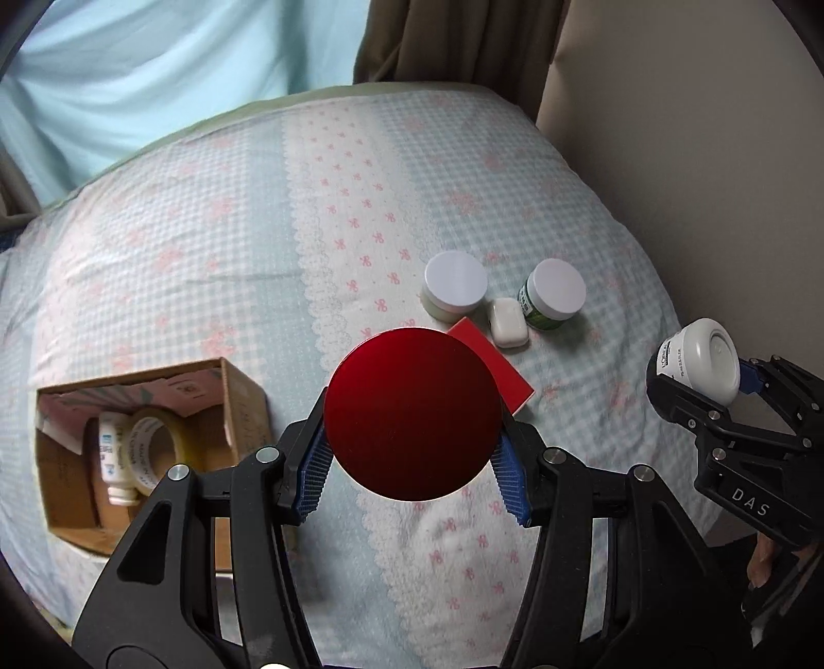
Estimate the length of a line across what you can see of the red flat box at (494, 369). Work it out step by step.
Actual size ≈ 10.5 cm
Opposite edges: (454, 324), (525, 403)
Size in pixels = √((525 - 454)² + (403 - 324)²) = 106 px
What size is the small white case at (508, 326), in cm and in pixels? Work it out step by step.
Actual size ≈ 5.9 cm
Opposite edges: (502, 297), (513, 348)
Size in pixels = √((513 - 502)² + (348 - 297)²) = 52 px
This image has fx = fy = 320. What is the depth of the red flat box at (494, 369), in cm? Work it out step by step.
Depth = focal length · actual size / size in pixels = 320 · 10.5 / 106 = 31.7 cm
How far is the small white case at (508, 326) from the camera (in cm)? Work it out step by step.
Depth = focal length · actual size / size in pixels = 320 · 5.9 / 52 = 36.3 cm
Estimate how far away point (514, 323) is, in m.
0.341
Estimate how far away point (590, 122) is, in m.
0.582
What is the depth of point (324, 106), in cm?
51.8
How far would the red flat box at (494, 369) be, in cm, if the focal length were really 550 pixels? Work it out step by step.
Depth = focal length · actual size / size in pixels = 550 · 10.5 / 106 = 54.5 cm
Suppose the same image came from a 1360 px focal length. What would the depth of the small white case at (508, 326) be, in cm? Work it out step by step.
Depth = focal length · actual size / size in pixels = 1360 · 5.9 / 52 = 154.3 cm
